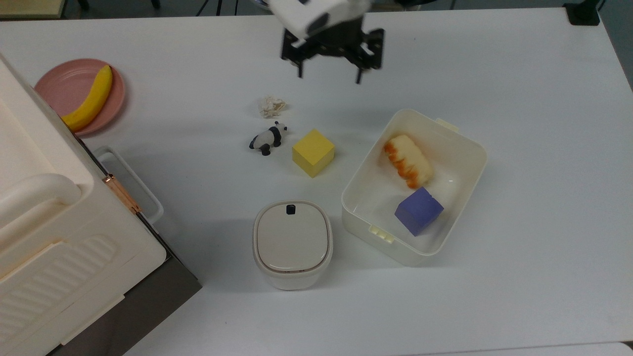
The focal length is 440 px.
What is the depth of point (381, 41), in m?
0.61
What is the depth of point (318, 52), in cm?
63.0
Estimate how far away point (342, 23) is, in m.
0.55
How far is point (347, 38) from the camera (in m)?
0.57
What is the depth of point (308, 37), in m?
0.61
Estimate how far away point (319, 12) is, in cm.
49.9
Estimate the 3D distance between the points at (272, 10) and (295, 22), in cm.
4.0
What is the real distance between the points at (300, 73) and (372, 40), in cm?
13.2
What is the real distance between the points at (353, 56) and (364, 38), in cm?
3.0
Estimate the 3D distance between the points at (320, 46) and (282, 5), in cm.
11.8
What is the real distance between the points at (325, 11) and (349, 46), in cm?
12.4
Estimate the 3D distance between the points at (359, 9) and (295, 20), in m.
0.08
